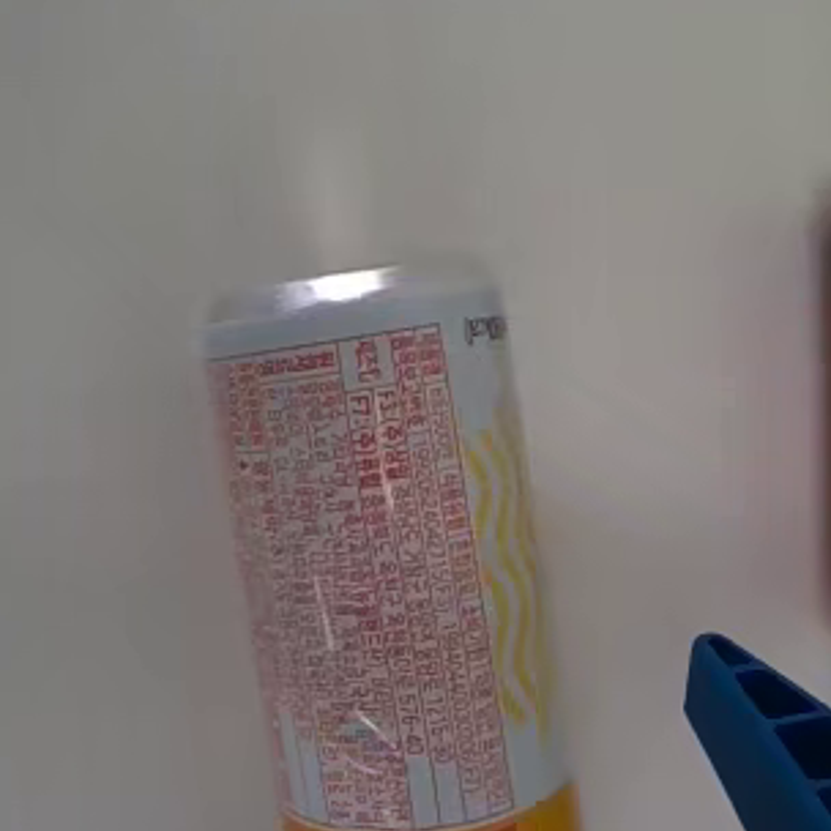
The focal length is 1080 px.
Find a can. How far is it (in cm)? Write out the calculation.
Position in the image: (373, 468)
Endpoints: (265, 713), (554, 667)
Span in pixels = sqrt((554 - 265)**2 + (713 - 667)**2) = 293 px
Actual span ~ 4.8 cm
Depth = focal length * actual span / span in pixels = 1080 * 4.8 / 293 = 17.7 cm
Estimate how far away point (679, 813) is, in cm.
23.4
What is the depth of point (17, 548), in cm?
19.7
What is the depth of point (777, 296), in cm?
24.3
